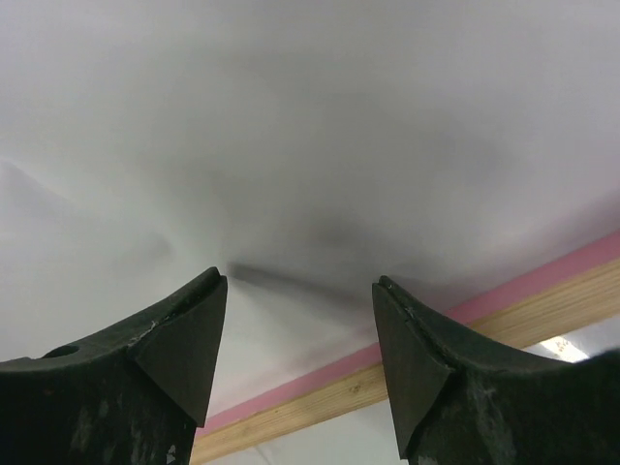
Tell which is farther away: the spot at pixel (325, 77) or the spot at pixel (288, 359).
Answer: spot at pixel (288, 359)
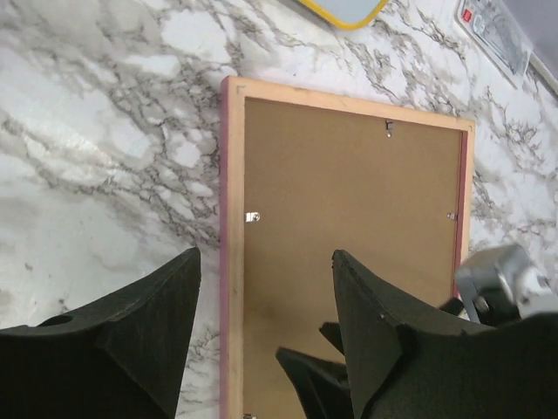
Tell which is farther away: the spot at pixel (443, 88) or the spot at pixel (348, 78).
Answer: spot at pixel (443, 88)
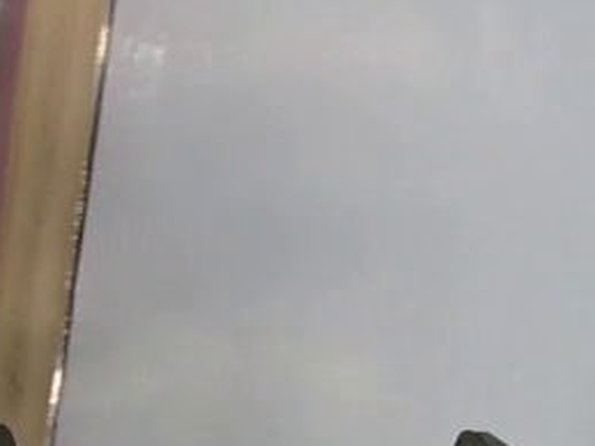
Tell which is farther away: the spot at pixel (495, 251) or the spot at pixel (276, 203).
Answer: spot at pixel (495, 251)
